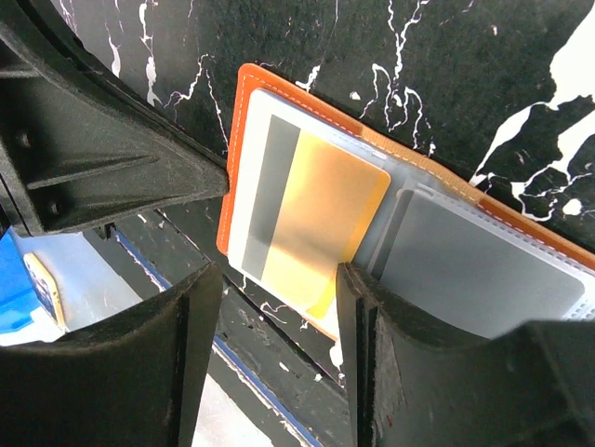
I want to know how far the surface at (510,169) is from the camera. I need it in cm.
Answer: about 10.3 centimeters
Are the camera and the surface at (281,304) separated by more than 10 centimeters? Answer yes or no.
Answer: yes
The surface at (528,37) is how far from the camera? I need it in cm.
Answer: about 8.9 centimeters
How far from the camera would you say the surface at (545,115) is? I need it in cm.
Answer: about 9.3 centimeters
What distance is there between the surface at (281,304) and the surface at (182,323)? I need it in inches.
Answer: about 4.4 inches
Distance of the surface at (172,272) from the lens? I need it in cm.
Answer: about 27.8 centimeters
